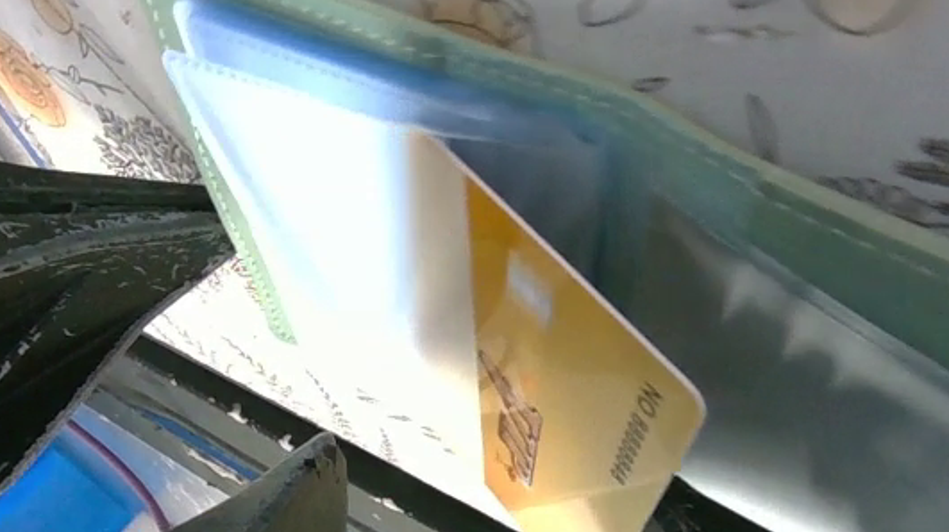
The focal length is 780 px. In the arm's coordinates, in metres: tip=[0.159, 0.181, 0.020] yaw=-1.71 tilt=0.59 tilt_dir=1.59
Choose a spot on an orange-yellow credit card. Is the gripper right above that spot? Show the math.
Orange-yellow credit card: at (590, 400)
Where the gripper would land: (469, 446)
Error right in the picture ≈ 0.023 m
Error up in the picture ≈ 0.044 m
Picture right, in the arm's axes = (cos(yaw), sin(yaw)) = (cos(-1.71), sin(-1.71)) = (-0.139, -0.990)
Picture up, in the arm's axes = (-sin(yaw), cos(yaw)) = (0.990, -0.139)
Move = error right * picture right + error up * picture up = 0.023 * (-0.139, -0.990) + 0.044 * (0.990, -0.139) = (0.040, -0.029) m
Target = tip + move = (0.159, 0.181) + (0.040, -0.029) = (0.199, 0.152) m
Distance to move = sqrt(0.040^2 + (-0.029)^2) = 0.049 m
Lined up (within 0.02 m)? 0.049 >= 0.02, so no
